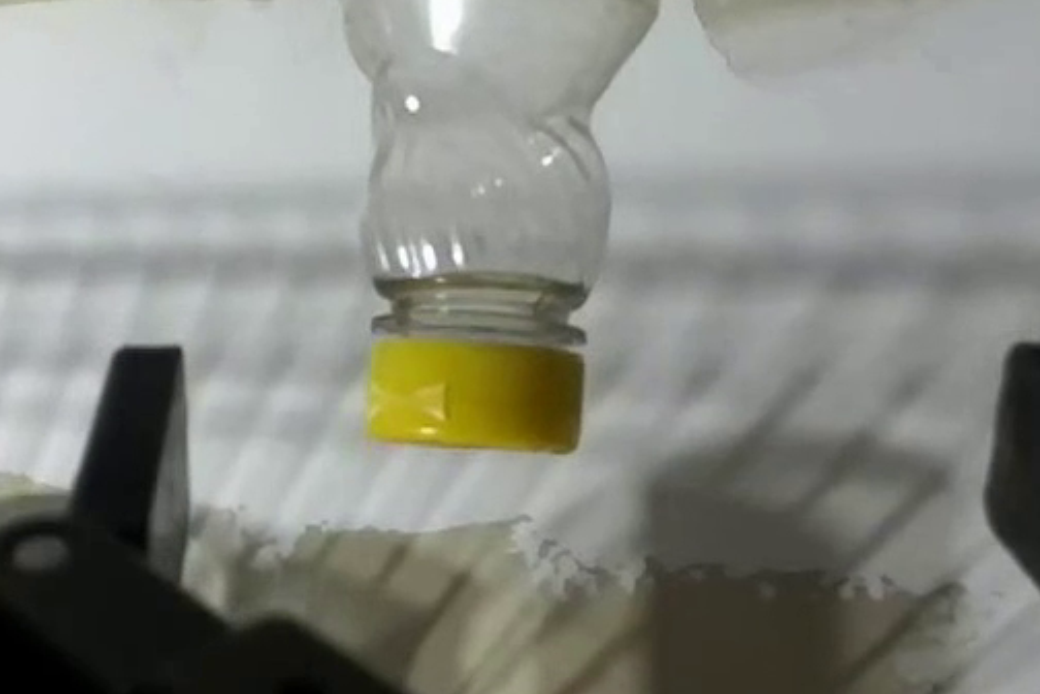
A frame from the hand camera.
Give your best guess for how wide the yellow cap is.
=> Approximately 0.6 inches.
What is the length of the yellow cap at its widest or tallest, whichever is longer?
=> Approximately 1.4 inches.
